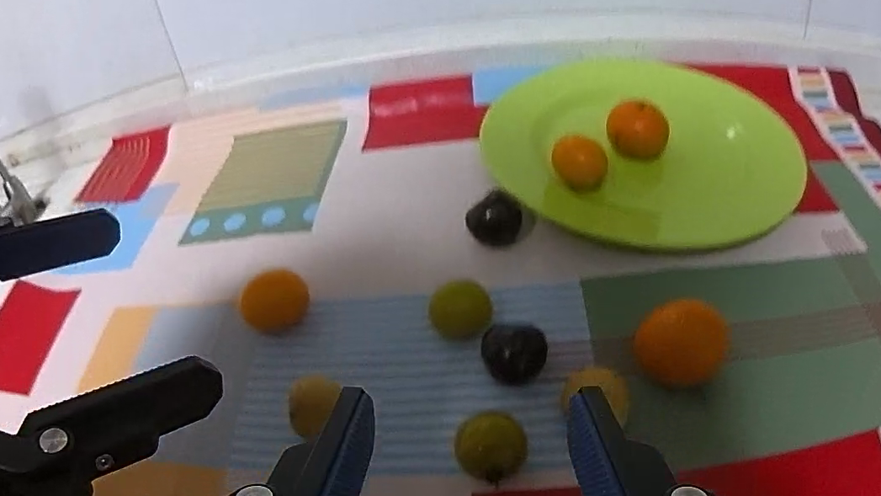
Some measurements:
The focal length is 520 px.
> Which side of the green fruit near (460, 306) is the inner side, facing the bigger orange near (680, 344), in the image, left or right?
right
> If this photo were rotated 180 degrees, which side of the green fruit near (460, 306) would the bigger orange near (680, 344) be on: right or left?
left
